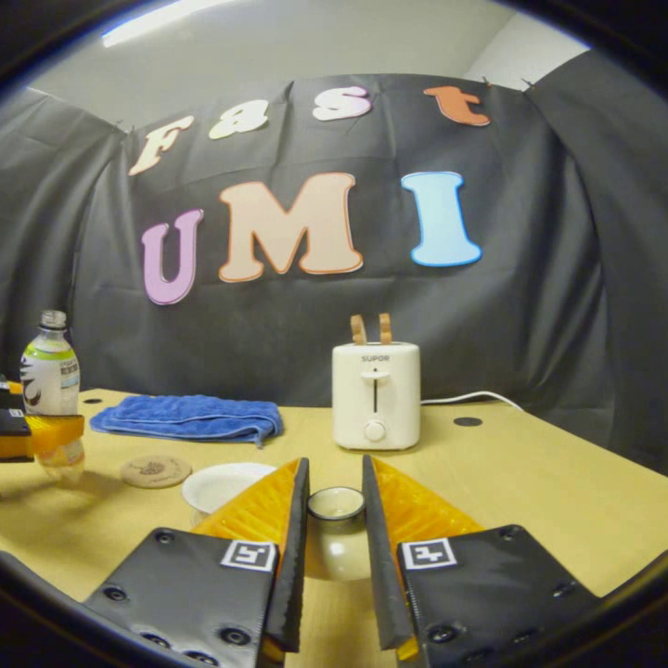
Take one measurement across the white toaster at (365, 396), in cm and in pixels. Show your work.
Real size ≈ 12.5 cm
Edge pixels: (332, 396), (419, 396)
Apparent size = 419 − 332 = 87 px
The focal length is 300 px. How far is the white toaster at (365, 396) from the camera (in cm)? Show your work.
Distance from the camera = focal length × real size ÷ apparent size = 300 × 12.5 ÷ 87 = 43.1 cm
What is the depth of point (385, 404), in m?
0.400
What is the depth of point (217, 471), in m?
0.216
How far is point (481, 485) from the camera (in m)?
0.269
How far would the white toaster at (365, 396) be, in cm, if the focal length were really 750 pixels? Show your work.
Distance from the camera = focal length × real size ÷ apparent size = 750 × 12.5 ÷ 87 = 107.8 cm
